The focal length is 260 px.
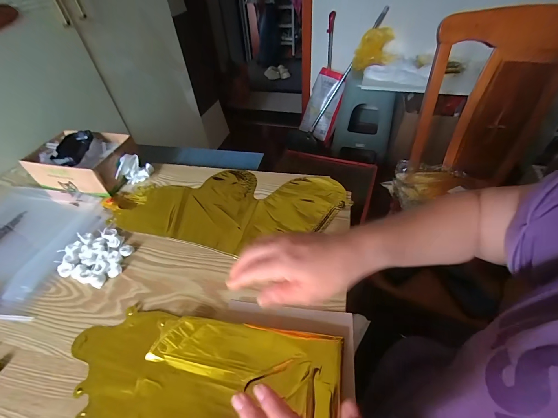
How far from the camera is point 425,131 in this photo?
0.916m

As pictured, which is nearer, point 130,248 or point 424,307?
point 130,248

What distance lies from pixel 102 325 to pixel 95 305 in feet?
0.126

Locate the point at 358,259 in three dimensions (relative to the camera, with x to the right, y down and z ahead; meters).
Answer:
(0.080, 0.051, 0.265)

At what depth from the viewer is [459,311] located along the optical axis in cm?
66.2

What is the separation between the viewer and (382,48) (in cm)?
184.9

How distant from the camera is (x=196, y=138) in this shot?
58.94 inches

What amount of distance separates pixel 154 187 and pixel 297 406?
474 mm

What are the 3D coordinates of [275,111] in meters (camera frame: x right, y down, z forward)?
(-0.033, -0.976, 2.631)

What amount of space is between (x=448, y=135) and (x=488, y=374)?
187.5 centimetres

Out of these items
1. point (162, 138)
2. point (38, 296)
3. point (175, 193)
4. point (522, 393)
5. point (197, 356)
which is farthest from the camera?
point (162, 138)

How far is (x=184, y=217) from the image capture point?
48.4 centimetres

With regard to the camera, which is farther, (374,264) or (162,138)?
(162,138)

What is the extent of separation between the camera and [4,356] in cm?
33.5

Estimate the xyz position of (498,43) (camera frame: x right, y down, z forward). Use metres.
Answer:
(0.614, -0.463, 0.737)

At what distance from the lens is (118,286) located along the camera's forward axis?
39.4 centimetres

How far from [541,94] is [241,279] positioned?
37.98 inches

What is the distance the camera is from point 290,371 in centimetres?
28.9

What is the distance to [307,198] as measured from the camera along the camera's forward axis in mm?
492

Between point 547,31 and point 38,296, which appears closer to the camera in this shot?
point 38,296

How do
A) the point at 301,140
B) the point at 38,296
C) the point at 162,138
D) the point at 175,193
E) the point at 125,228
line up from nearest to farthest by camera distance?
the point at 38,296, the point at 125,228, the point at 175,193, the point at 162,138, the point at 301,140

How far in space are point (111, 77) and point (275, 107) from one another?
1.674 m

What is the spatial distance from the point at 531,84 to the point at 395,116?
101.7 centimetres
